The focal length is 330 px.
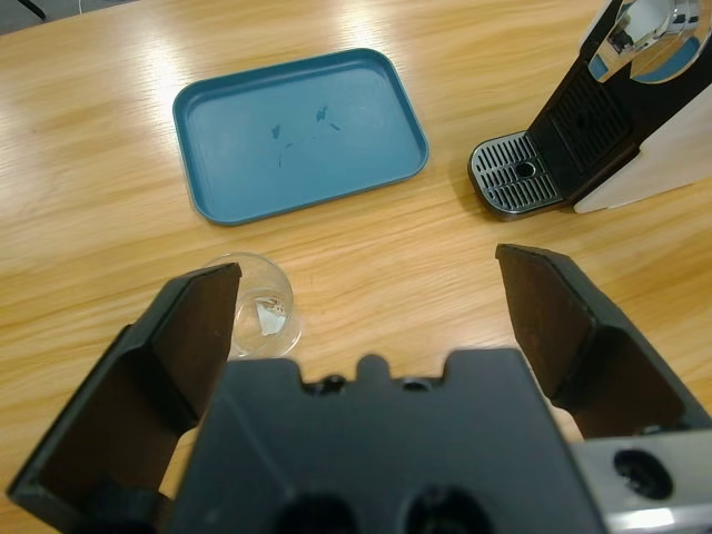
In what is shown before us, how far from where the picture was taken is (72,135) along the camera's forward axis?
332mm

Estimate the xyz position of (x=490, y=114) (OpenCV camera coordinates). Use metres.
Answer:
(0.142, -0.196, 0.370)

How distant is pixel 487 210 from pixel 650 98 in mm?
147

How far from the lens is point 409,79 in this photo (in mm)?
377

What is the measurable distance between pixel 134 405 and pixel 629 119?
1.074 feet

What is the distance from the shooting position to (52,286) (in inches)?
11.46

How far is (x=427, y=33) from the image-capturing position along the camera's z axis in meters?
0.398

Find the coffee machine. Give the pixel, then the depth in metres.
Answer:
[658,121], 0.216 metres

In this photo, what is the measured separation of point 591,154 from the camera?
0.903ft

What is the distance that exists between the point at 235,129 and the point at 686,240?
490 millimetres

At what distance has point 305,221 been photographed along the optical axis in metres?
0.322

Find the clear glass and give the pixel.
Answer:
(258, 307)

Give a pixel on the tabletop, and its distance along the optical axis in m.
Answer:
(89, 189), 0.318 m

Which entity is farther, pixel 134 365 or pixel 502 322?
pixel 502 322

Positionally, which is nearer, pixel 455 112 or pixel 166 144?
pixel 166 144

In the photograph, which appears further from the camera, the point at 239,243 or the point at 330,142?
the point at 330,142

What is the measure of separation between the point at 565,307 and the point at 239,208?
30.4 cm

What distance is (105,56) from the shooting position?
361 millimetres

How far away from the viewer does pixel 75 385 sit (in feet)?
0.888

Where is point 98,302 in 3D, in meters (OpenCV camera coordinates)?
(-0.234, 0.012, 0.290)

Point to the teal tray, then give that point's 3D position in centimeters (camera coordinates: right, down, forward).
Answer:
[299, 130], at (-6.7, -16.6, 34.7)
